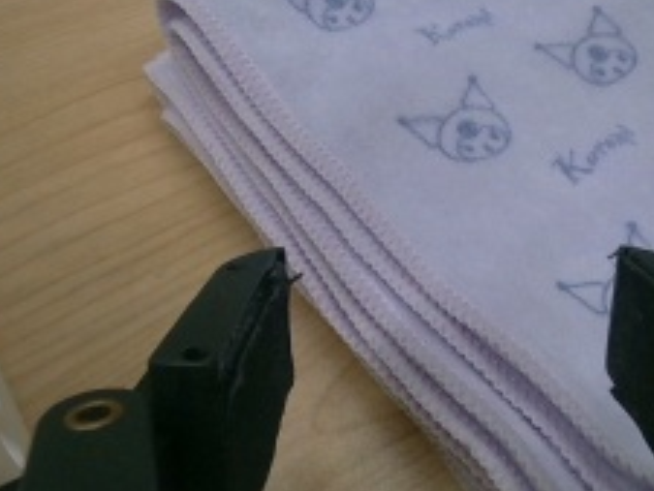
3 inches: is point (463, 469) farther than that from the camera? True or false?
true
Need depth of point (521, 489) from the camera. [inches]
4.6
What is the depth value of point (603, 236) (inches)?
5.8
